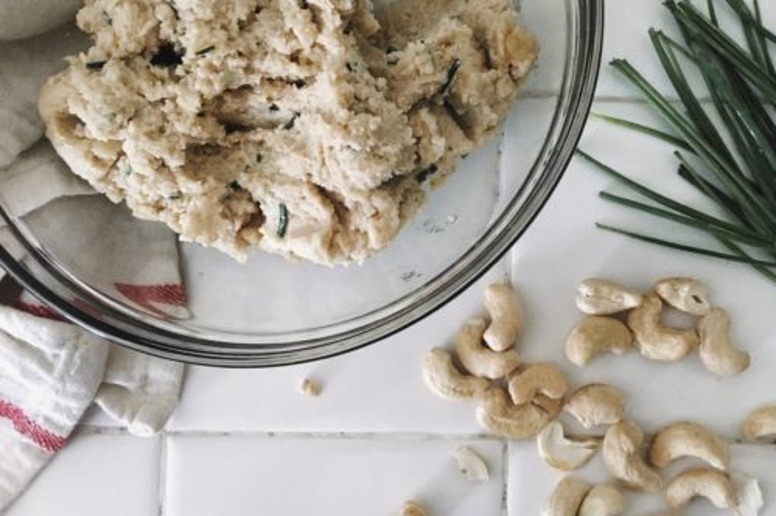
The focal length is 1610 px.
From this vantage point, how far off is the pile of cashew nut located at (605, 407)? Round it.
The camera depth at the pile of cashew nut located at (605, 407) is 51 centimetres.

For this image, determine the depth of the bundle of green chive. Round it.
In camera coordinates, the bundle of green chive has a depth of 50 centimetres.

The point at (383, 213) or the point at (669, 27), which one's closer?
Checking the point at (669, 27) against the point at (383, 213), the one with less depth is the point at (383, 213).

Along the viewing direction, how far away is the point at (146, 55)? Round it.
The picture puts the point at (146, 55) at a depth of 42 centimetres.

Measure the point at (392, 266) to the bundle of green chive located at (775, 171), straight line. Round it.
Measured in 3D, the distance from the point at (392, 266) to the bundle of green chive located at (775, 171) is 13 centimetres.

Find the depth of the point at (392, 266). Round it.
The distance between the lens and the point at (392, 266) is 46 centimetres.

